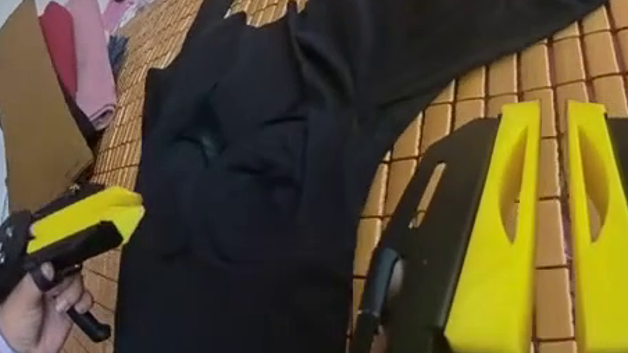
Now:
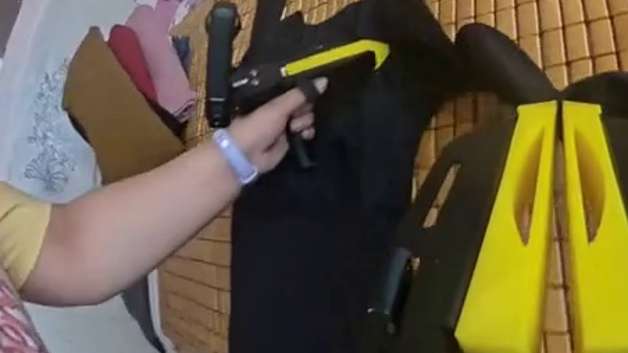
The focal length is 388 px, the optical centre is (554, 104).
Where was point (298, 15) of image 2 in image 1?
[241, 16]
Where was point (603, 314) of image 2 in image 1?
on the gripper
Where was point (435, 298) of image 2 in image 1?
on the gripper
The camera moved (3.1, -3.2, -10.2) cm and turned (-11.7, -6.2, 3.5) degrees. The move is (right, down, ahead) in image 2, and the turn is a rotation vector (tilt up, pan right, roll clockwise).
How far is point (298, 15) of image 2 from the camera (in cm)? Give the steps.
Match in image 1: (241, 16)
Lens distortion: too large to triangulate
Estimated depth ≈ 47.7 cm
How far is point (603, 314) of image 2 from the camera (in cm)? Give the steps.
Match in image 1: it moves with the camera, so can't triangulate
Estimated depth ≈ 6.1 cm
